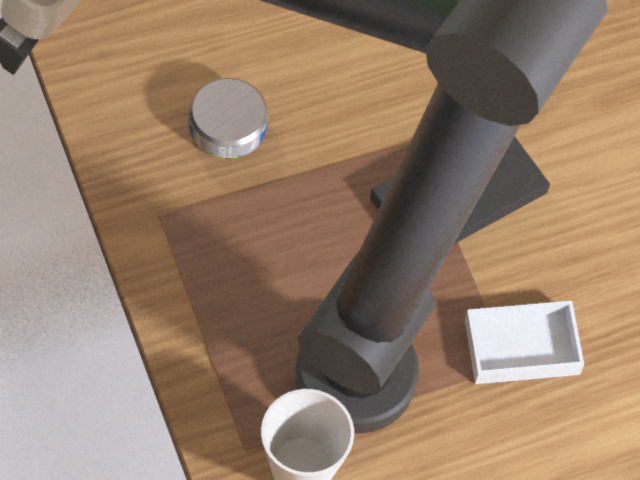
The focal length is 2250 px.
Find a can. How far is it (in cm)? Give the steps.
Position in the image: (228, 118)
Opposite edges: (228, 78), (228, 158)
Size in pixels = 158 - 78 = 80 px
Physical size: about 8.8 cm
Distance = focal length * physical size / size in pixels = 2250 * 8.8 / 80 = 247.5 cm
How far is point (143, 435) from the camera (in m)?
3.12
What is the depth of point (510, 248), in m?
2.39
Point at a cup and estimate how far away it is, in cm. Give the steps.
Position in the image: (306, 435)
Opposite edges: (261, 434), (353, 434)
Size in pixels = 353 - 261 = 92 px
Physical size: about 9.0 cm
Distance = focal length * physical size / size in pixels = 2250 * 9.0 / 92 = 220.1 cm
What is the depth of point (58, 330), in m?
3.19
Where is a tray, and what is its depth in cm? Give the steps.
Position in the image: (523, 342)
Opposite edges: (469, 347), (578, 337)
Size in pixels = sqrt((578 - 469)^2 + (347 - 337)^2) = 109 px
Physical size: about 11.5 cm
Distance = focal length * physical size / size in pixels = 2250 * 11.5 / 109 = 237.4 cm
